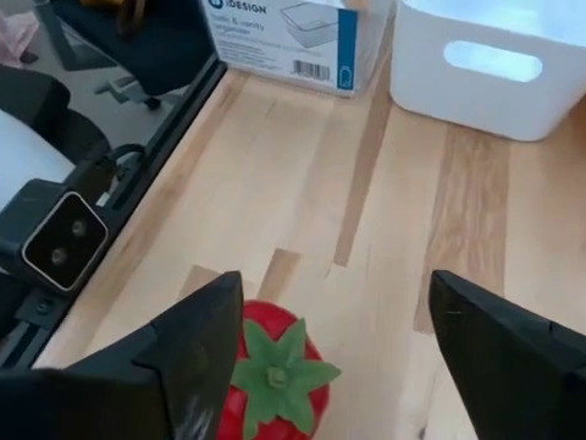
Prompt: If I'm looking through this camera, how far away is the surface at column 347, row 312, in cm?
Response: approximately 21.9 cm

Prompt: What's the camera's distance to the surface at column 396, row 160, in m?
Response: approximately 0.279 m

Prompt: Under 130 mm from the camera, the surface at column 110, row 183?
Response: nope

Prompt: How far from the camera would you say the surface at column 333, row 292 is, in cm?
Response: approximately 22.6 cm

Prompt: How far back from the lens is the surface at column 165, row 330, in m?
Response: approximately 0.071 m

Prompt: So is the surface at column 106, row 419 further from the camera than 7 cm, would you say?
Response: nope

